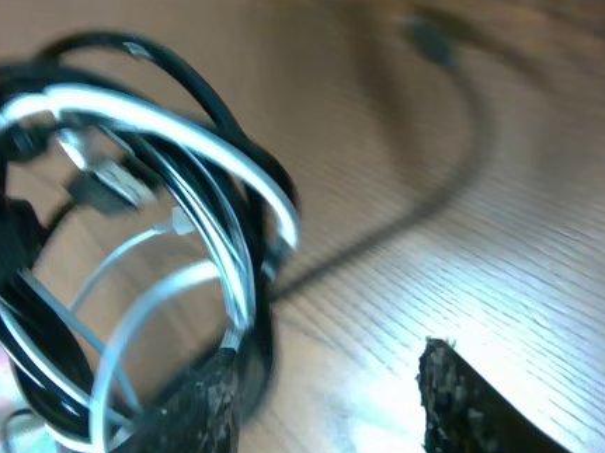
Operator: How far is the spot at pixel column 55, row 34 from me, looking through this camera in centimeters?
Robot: 47.6 centimetres
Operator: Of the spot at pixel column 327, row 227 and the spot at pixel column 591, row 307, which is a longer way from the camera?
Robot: the spot at pixel column 327, row 227
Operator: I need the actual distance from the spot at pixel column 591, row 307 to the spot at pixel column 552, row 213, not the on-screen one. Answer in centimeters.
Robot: 4.2 centimetres
